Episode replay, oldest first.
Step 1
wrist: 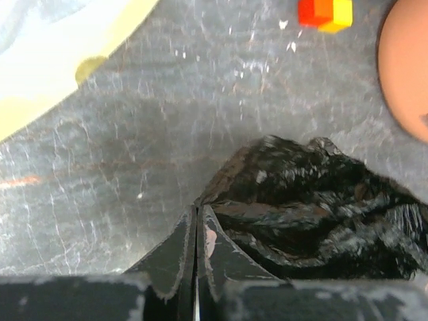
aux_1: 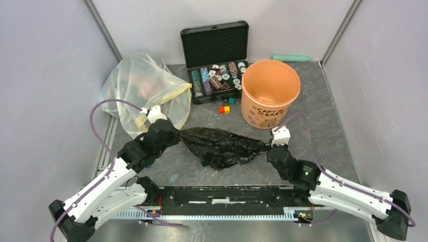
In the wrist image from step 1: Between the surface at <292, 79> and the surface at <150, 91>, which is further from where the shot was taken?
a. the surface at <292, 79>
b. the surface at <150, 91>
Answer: a
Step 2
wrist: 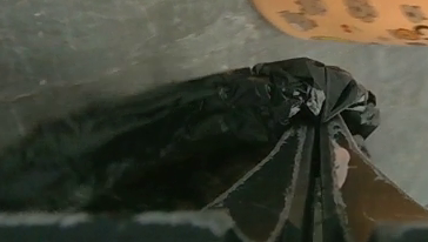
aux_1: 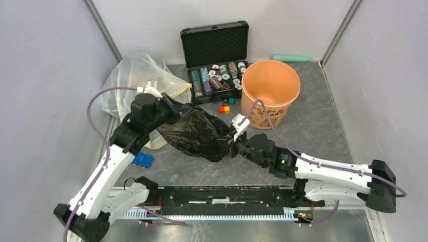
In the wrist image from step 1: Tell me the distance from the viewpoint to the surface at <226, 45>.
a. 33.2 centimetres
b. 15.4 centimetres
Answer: a
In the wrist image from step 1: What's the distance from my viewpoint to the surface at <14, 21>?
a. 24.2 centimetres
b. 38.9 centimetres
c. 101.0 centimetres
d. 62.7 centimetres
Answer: a
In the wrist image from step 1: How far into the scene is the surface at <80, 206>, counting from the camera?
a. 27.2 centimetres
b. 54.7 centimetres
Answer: a
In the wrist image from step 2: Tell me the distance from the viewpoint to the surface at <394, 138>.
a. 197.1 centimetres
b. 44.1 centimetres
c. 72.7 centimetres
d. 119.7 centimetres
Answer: c
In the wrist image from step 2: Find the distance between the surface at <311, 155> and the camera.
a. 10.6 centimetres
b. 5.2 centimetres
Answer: a
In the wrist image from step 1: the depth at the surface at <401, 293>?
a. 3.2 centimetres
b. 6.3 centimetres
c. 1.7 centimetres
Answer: a
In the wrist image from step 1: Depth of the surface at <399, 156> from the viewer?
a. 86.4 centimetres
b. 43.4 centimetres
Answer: b
